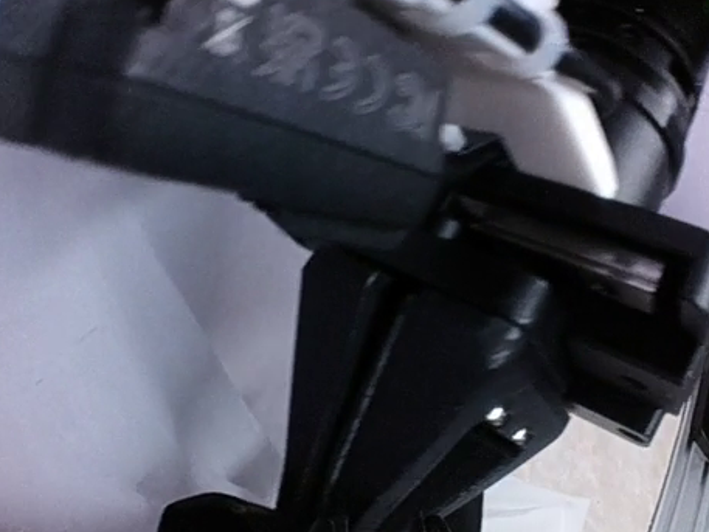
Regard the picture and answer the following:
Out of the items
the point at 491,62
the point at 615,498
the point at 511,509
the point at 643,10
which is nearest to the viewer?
the point at 491,62

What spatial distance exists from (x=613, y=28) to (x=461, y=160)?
0.195 feet

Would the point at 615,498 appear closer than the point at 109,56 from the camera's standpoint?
No

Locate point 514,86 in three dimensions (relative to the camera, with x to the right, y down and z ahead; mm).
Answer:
(23, -26, 75)

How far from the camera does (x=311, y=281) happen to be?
0.109 m

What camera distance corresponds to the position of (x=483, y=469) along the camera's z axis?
120mm

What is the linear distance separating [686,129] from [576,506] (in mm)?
157

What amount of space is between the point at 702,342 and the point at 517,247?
38mm

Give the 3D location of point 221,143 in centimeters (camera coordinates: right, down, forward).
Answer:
(-1.2, -1.1, 4.6)

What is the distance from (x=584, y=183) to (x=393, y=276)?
38mm

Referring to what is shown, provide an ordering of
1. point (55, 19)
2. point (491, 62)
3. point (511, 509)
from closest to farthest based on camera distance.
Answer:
point (55, 19), point (491, 62), point (511, 509)

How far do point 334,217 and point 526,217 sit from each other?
0.153 ft

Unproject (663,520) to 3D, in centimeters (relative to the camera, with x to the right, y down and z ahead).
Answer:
(20.4, 17.0, 29.8)

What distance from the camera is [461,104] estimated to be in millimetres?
88

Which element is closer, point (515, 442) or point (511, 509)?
point (515, 442)

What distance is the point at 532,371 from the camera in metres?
0.095

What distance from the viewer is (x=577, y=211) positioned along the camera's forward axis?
3.42 inches

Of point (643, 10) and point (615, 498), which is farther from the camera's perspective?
point (615, 498)

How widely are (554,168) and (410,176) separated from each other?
3.9cm

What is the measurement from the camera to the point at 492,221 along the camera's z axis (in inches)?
3.78

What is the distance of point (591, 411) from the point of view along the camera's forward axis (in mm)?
115

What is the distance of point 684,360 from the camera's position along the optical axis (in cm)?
8.4

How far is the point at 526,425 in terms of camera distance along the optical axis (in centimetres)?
11.1
